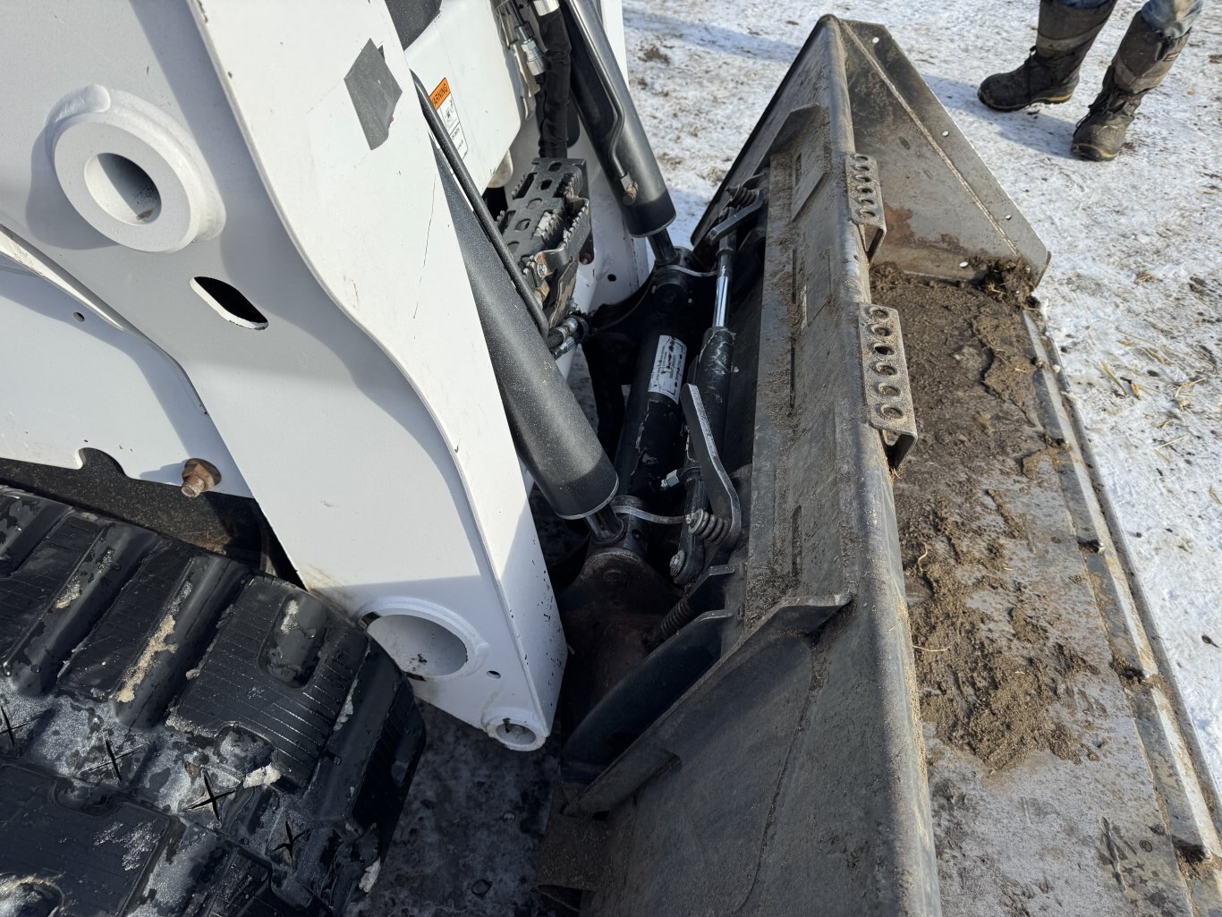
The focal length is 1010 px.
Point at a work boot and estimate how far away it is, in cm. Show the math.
Location: (1124, 89)
Edges: (1084, 157), (1158, 32)
Apparent span = √((1158 - 1084)² + (157 - 32)²) = 145 px
Physical span ≈ 29.0 cm
Depth = focal length · physical span / apparent span = 1010 · 29.0 / 145 = 202.0 cm
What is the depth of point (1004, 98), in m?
2.234
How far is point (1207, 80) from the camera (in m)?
2.310
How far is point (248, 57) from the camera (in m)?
0.542
